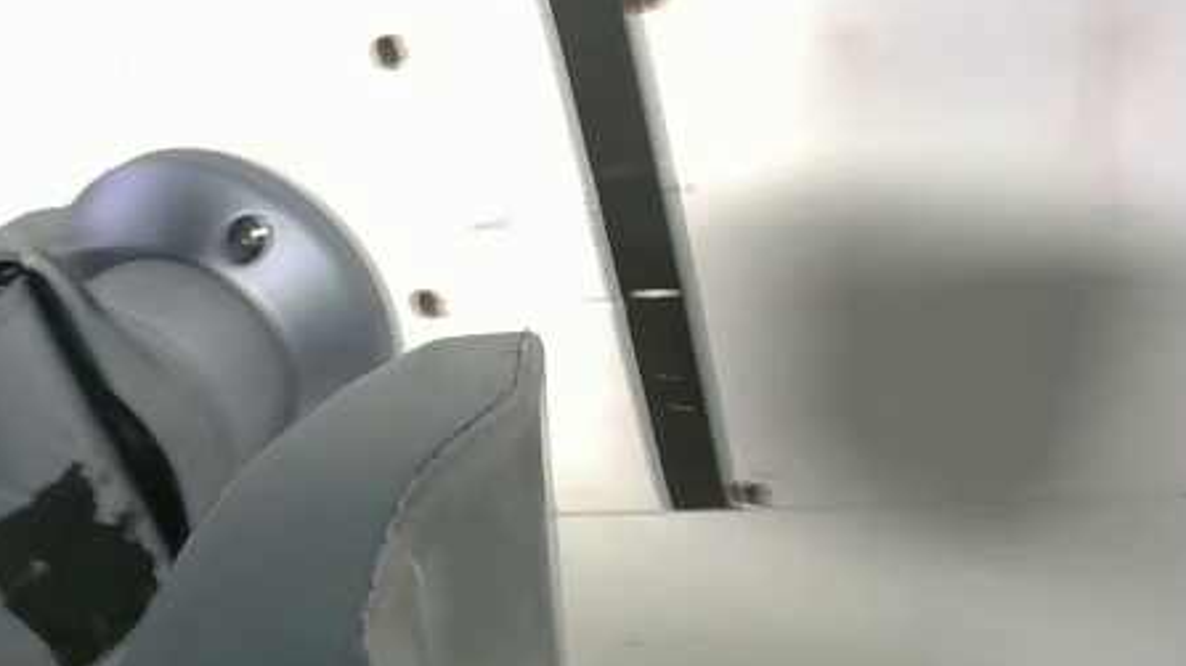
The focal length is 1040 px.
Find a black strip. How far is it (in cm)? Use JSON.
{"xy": [619, 120], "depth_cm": 24.2}
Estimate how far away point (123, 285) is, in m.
0.26
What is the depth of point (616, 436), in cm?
29.2
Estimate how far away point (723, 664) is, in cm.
32.8
